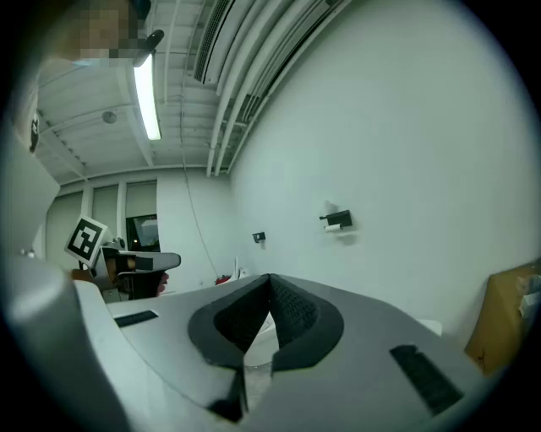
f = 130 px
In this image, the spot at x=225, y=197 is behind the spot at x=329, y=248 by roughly 1.71m.
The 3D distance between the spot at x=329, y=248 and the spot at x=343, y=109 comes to 0.97m.
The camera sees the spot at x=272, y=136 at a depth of 1.28m.
